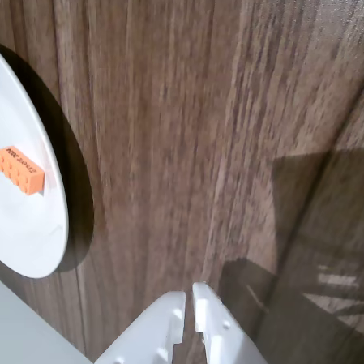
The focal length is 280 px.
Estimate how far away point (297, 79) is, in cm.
9.3
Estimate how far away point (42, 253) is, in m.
0.212
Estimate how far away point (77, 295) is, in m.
0.240
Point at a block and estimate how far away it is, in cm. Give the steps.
Position in the image: (21, 170)
Edges: (11, 181), (29, 159)
Apparent size = sqrt((29 - 11)^2 + (181 - 159)^2) = 28 px
Physical size ≈ 2.0 cm
Depth = focal length * physical size / apparent size = 280 * 2.0 / 28 = 20.0 cm
